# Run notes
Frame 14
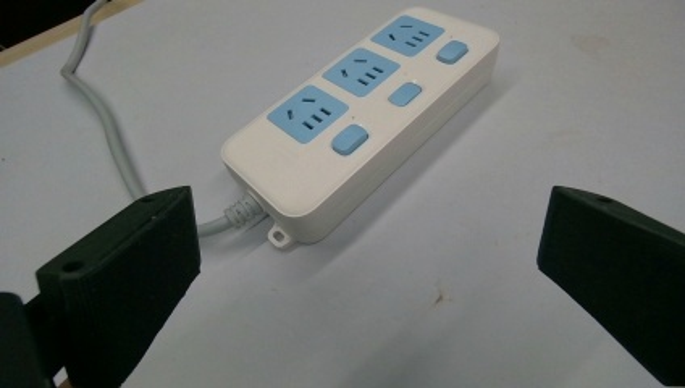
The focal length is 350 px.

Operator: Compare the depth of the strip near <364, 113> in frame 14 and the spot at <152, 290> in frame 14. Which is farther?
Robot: the strip near <364, 113> in frame 14
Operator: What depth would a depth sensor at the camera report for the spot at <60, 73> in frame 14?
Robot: 288 mm
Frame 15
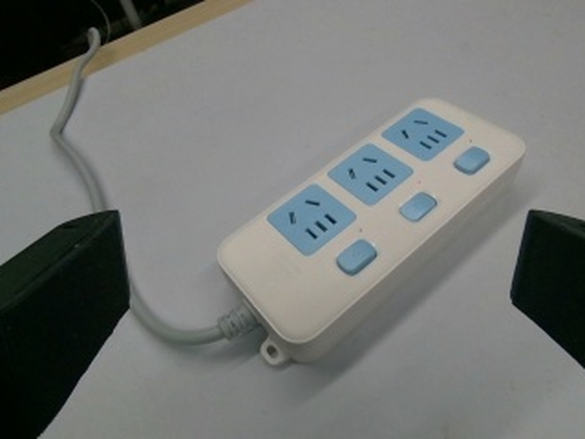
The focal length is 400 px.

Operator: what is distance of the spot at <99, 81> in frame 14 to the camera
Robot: 293 mm
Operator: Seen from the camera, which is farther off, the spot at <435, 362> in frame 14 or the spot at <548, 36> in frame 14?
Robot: the spot at <548, 36> in frame 14
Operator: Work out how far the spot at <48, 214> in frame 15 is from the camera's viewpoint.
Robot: 276 mm
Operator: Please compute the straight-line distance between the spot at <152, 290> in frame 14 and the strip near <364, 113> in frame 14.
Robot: 136 mm
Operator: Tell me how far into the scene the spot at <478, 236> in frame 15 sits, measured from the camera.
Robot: 213 mm
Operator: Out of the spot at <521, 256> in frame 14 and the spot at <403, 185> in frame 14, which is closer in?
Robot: the spot at <521, 256> in frame 14
